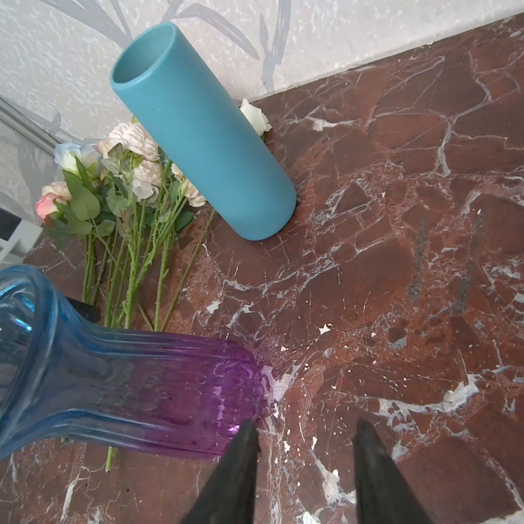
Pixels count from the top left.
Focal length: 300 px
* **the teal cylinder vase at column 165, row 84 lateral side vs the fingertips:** left
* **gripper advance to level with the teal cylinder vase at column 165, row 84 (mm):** 202
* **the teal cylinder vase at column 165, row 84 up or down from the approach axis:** up
